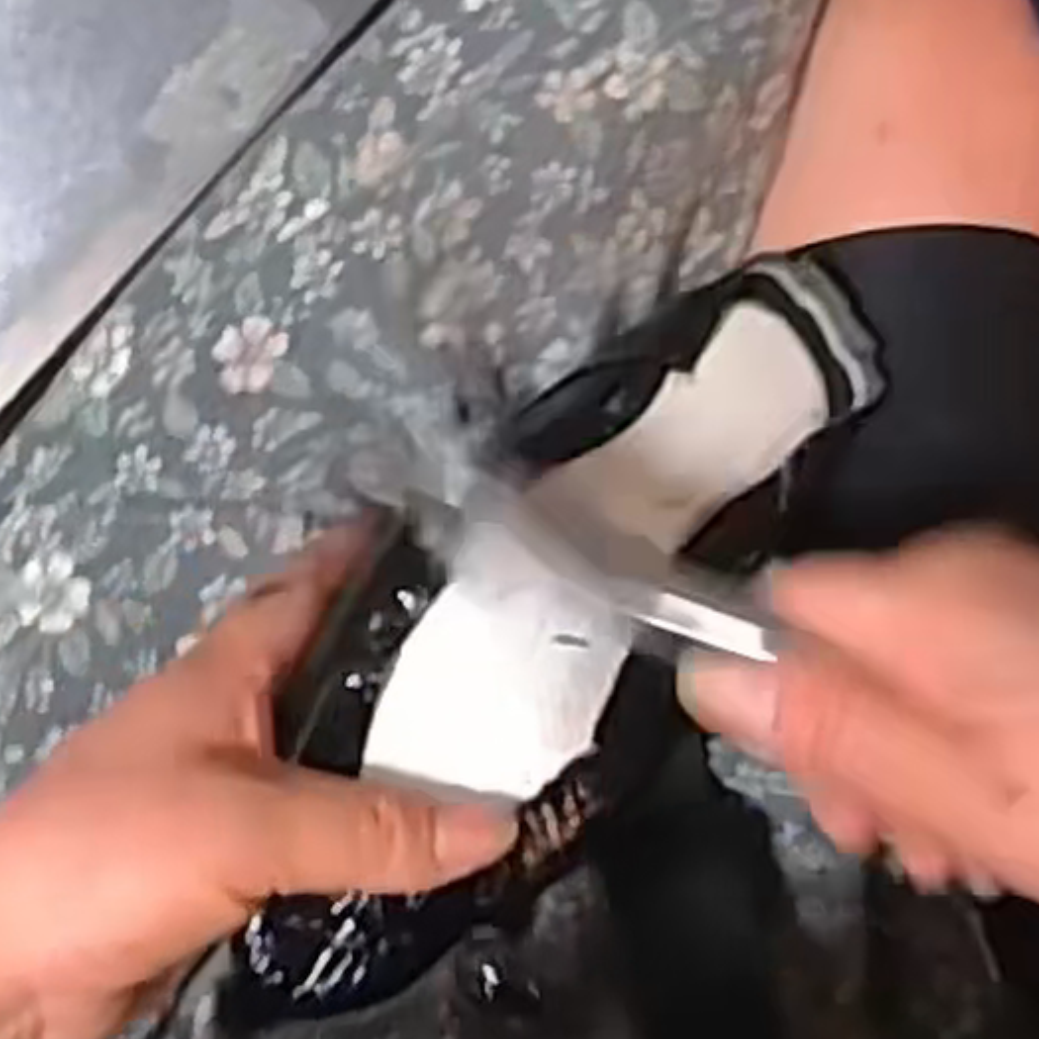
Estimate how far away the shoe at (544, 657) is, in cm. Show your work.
Opposite edges: (846, 291), (227, 1018)
Real span across the view ≈ 24.8 cm
Span in the image = √((846 - 227)² + (1018 - 291)²) = 955 px
Focal length ≈ 1550 px
Distance from the camera = focal length × real span / span in the image = 1550 × 24.8 / 955 = 40.3 cm
